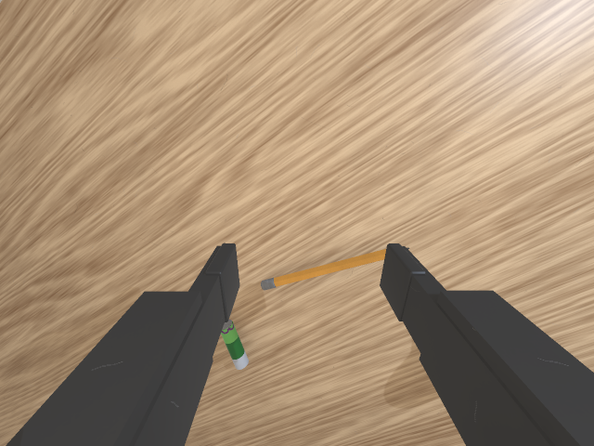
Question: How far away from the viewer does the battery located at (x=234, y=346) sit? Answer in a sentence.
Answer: It's roughly 227mm from the lens.

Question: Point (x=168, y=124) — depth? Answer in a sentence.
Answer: The camera is 185mm from point (x=168, y=124).

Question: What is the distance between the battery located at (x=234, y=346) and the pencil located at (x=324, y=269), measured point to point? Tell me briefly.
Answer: Best guess: 122mm.

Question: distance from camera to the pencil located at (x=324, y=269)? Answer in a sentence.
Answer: The depth is 198mm.

